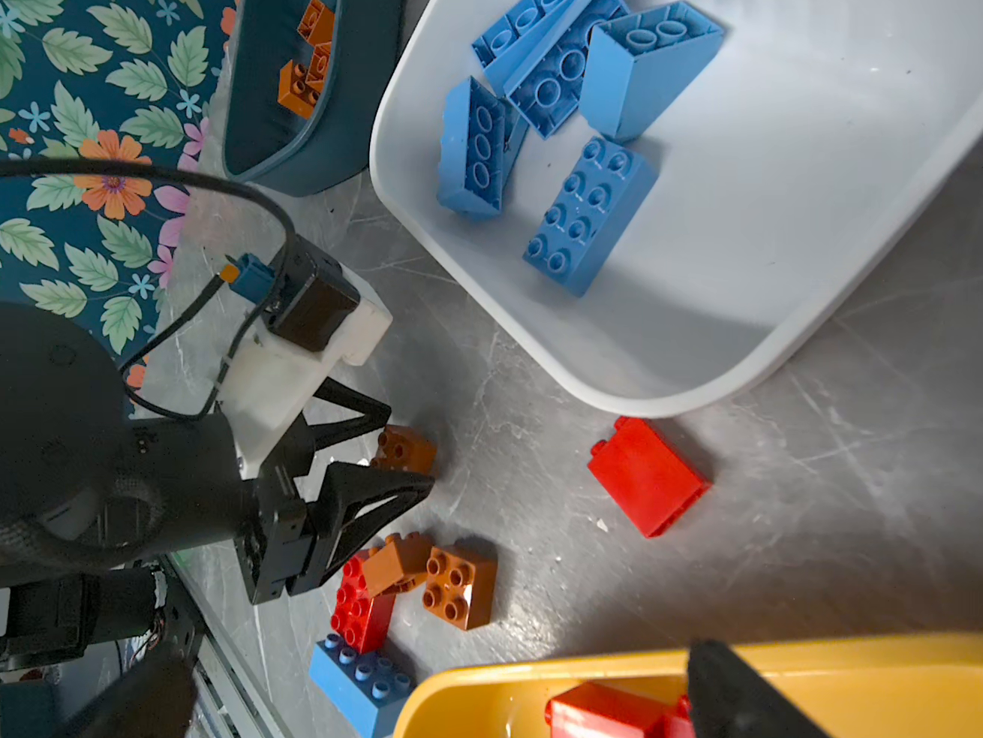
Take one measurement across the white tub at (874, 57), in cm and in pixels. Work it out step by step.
Real size: about 23.5 cm
Edge pixels: (374, 179), (944, 179)
Size in the image = 944 - 374 = 570 px
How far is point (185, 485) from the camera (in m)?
0.224
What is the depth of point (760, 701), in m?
0.075
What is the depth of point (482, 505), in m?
0.281
